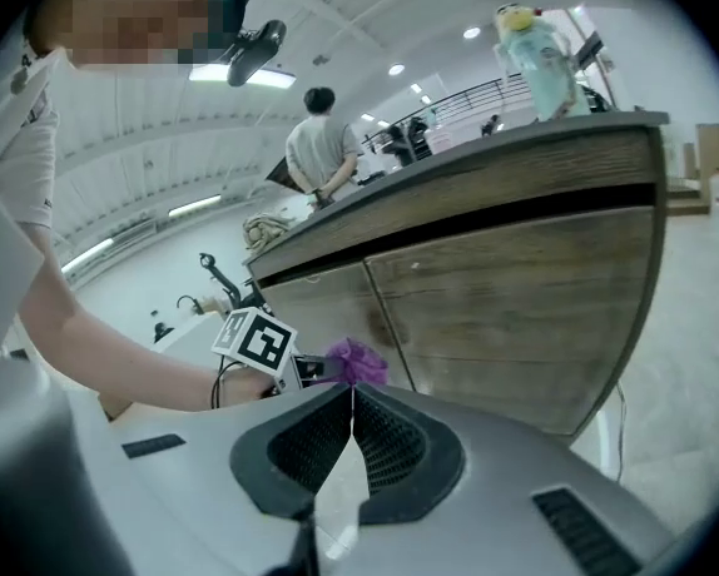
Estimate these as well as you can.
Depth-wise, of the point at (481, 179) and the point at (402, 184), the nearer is the point at (481, 179).
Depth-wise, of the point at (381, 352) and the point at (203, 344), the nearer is the point at (381, 352).
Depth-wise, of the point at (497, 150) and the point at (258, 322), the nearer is the point at (497, 150).
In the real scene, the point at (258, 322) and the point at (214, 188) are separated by 465 cm, point to point.
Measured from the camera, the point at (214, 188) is 311 cm away.
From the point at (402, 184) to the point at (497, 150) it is 10 cm.
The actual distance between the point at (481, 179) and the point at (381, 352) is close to 33 cm.
